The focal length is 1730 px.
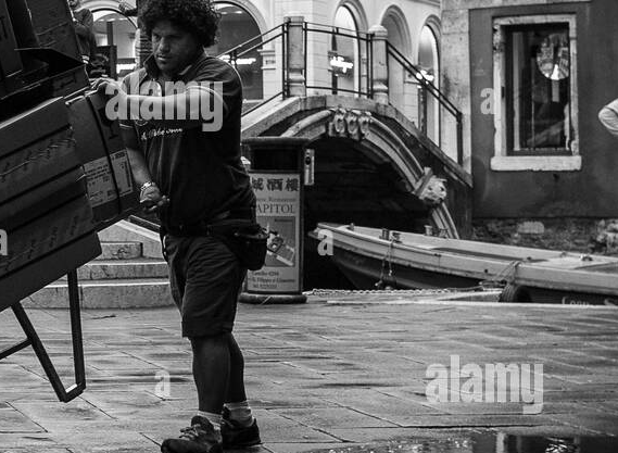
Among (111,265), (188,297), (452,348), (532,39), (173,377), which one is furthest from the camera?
(532,39)

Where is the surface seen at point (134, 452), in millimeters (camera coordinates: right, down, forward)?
(-706, 912, 7007)

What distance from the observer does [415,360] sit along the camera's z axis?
10.7 metres

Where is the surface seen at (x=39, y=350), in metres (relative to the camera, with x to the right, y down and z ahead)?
(-1.01, 0.47, 6.49)

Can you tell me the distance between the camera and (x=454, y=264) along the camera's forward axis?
2112 centimetres

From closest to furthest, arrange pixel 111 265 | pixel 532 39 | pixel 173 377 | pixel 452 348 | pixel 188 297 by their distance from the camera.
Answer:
pixel 188 297 → pixel 173 377 → pixel 452 348 → pixel 111 265 → pixel 532 39

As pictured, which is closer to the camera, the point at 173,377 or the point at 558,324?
the point at 173,377

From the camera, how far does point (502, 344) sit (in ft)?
38.3

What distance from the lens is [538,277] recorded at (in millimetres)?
18332

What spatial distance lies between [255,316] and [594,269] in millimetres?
5225

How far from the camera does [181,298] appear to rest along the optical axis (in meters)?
7.02

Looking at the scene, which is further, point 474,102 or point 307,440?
point 474,102

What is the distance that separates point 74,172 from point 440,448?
2.02 metres

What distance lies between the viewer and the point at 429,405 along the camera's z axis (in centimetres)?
851

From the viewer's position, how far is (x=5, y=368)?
32.3ft

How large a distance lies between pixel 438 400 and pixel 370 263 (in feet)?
46.9

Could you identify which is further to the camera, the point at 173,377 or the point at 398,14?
the point at 398,14

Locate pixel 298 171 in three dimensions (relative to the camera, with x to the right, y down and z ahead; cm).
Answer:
(-10, -49, 1534)

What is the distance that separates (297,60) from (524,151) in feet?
27.3

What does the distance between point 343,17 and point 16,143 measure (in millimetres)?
33179

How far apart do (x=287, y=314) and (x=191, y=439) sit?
764 centimetres

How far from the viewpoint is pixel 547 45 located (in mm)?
26077

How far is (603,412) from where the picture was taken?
27.3ft
